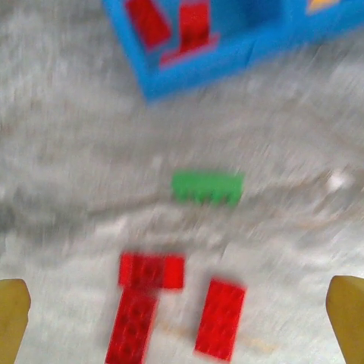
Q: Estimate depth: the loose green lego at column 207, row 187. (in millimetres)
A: 268 mm.
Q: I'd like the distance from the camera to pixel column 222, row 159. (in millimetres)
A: Its depth is about 307 mm.
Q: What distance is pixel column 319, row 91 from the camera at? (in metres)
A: Looks like 0.314 m.
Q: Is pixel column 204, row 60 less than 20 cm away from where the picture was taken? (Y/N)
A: N.
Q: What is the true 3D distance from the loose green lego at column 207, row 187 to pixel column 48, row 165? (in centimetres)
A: I'd say 18.2 cm.
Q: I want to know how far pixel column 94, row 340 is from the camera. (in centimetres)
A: The depth is 27.6 cm.
